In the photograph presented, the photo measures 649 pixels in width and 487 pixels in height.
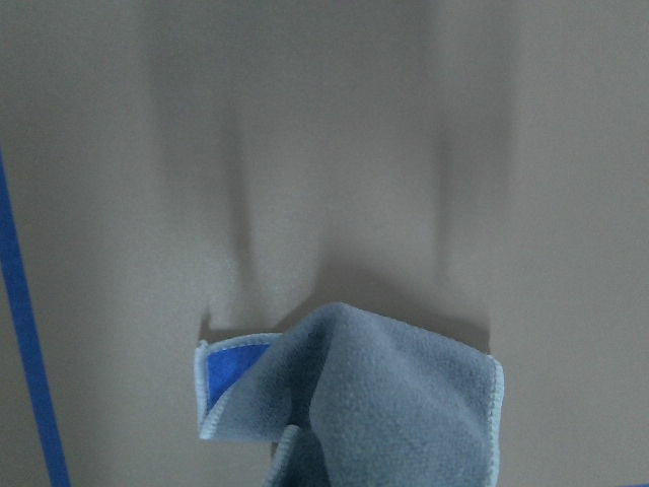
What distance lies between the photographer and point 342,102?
21.2 cm

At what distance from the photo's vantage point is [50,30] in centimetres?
19.3

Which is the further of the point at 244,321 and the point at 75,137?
the point at 244,321

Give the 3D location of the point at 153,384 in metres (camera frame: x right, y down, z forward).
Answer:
(-0.089, 0.073, 0.242)

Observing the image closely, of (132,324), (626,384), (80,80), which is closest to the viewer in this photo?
(80,80)

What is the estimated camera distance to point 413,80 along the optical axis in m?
0.213

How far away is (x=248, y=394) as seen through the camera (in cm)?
23.0

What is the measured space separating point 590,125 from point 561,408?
0.523 feet

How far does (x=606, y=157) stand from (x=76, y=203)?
254 millimetres

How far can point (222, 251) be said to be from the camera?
0.742 ft

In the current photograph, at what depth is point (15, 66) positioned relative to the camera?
196mm

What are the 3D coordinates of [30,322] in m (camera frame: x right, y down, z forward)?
(-0.142, 0.039, 0.226)

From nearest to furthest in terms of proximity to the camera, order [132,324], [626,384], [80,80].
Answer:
[80,80]
[132,324]
[626,384]

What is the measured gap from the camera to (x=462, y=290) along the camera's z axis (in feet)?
0.801

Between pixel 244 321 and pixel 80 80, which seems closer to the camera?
pixel 80 80

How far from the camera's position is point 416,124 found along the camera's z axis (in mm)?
218

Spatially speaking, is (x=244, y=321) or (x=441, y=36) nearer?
(x=441, y=36)

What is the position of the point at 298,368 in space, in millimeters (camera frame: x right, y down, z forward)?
(-13, 62, 228)

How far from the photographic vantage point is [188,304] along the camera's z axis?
232 mm

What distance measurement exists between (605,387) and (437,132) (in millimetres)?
181

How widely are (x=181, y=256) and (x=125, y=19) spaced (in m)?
0.105

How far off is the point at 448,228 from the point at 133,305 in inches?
6.30

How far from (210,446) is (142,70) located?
19.4 cm
